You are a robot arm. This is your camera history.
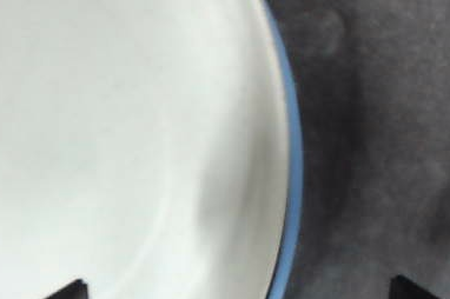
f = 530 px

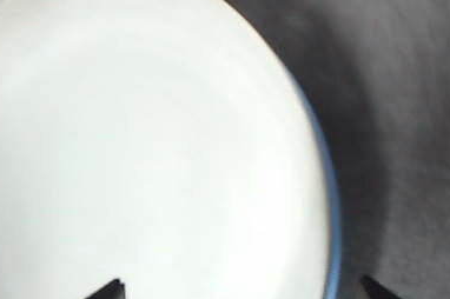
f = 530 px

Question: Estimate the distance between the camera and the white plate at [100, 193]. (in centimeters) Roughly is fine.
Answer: 24 cm

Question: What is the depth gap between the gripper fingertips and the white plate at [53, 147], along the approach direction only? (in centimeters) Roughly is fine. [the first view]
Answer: 6 cm

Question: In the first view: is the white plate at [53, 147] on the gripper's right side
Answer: no

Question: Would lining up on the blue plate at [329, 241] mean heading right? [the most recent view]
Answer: yes

